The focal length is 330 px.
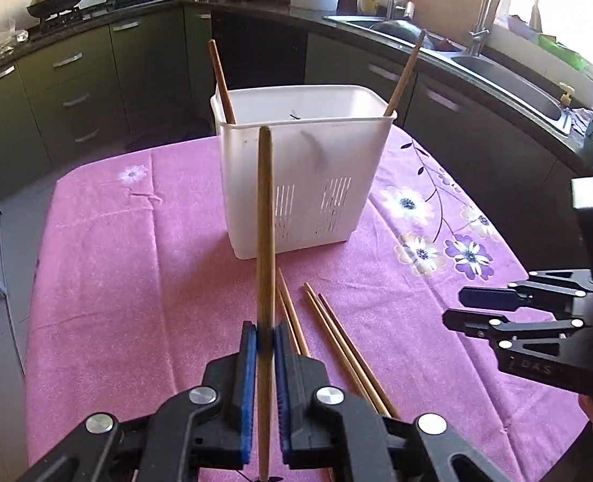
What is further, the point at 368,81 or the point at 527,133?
the point at 368,81

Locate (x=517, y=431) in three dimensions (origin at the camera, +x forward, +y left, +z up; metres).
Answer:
(0.227, -0.223, -0.180)

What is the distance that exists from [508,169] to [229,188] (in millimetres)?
694

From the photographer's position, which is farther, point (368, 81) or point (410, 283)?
point (368, 81)

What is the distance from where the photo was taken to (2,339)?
0.827 m

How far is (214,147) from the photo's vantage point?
0.460 meters

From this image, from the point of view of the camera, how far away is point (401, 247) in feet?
1.195

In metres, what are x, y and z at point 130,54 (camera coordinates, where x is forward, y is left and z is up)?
(1.273, 0.786, 0.934)

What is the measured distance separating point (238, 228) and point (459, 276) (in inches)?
9.91

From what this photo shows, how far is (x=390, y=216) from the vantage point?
396 mm

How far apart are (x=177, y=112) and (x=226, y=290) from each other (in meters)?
1.732

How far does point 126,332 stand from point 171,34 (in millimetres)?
1648

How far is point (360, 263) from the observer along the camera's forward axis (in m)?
0.343

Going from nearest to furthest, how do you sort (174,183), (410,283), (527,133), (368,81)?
(410,283), (174,183), (527,133), (368,81)

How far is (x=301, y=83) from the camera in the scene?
1.044 meters

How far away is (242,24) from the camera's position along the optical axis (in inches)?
42.58

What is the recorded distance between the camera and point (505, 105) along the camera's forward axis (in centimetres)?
57.7

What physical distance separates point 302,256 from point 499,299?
0.650ft

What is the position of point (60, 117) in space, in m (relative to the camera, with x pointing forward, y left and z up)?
(1.213, 1.127, 0.621)

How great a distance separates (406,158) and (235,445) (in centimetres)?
49.9

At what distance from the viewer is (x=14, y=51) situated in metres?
0.842

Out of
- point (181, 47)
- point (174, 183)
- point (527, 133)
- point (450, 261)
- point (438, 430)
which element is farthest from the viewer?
point (181, 47)
